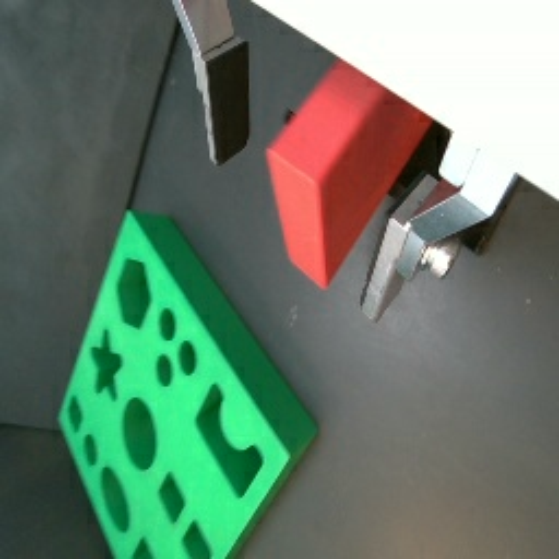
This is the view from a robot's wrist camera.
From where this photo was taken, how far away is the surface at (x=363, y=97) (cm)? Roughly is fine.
Roughly 13 centimetres
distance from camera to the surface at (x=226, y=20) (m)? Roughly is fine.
Roughly 0.14 metres
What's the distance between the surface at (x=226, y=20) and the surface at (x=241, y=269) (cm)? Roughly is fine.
Roughly 19 centimetres
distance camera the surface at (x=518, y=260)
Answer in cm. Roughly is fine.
Roughly 21 centimetres
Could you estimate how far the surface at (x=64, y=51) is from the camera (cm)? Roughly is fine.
Roughly 34 centimetres
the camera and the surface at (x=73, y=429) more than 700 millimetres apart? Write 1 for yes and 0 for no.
0
